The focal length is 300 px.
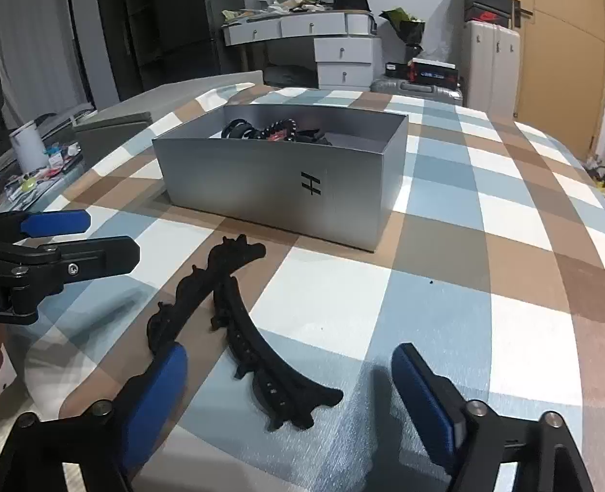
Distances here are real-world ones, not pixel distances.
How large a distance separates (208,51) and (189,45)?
0.599 feet

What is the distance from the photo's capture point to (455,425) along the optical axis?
60mm

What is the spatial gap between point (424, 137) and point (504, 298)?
10.47 inches

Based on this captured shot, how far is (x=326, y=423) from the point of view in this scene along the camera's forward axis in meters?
0.11

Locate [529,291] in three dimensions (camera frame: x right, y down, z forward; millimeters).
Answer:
(144, 26, 147)

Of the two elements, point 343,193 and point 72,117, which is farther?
point 72,117

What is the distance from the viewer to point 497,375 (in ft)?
0.36

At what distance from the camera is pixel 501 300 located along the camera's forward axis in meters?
0.14

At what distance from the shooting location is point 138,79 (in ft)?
6.74

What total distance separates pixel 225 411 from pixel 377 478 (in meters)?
0.07

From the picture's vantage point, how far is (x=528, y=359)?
0.372 feet

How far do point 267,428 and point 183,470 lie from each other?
0.04 metres

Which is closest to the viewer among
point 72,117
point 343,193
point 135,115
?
point 343,193

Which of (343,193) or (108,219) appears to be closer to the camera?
(343,193)

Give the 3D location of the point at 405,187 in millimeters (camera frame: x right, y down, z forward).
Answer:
(89, -51, 244)

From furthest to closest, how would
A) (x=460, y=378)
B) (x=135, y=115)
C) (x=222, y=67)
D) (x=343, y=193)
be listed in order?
(x=222, y=67)
(x=135, y=115)
(x=343, y=193)
(x=460, y=378)

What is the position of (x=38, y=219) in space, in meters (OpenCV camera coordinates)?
(-0.184, -0.023, 0.148)

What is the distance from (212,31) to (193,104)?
5.336ft

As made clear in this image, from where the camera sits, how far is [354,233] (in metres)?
0.18

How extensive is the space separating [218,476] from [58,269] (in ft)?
0.34

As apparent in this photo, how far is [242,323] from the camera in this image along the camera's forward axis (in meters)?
0.13

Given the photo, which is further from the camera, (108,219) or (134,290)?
(108,219)

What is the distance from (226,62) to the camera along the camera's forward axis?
1.75 m
